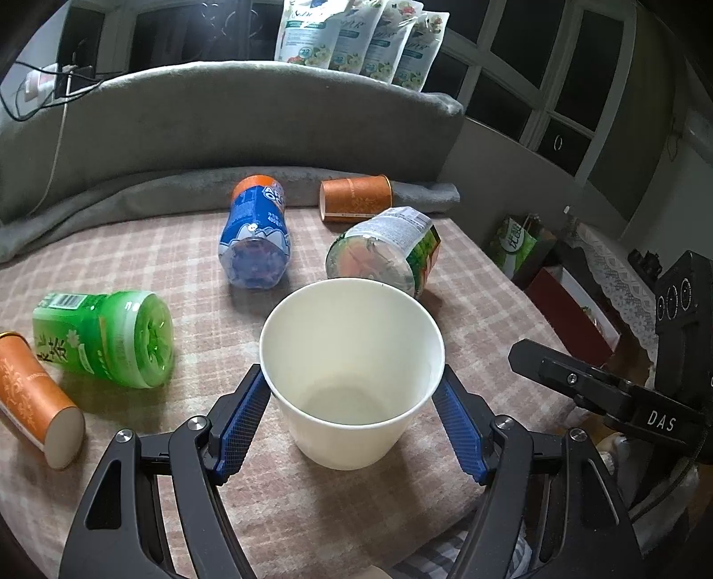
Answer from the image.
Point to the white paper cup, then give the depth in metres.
column 352, row 370, 0.163 m
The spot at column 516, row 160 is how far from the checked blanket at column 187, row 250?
Approximately 0.676 m
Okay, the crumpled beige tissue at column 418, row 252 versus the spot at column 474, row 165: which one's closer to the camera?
Not visible
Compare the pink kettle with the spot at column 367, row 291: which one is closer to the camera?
Not in view
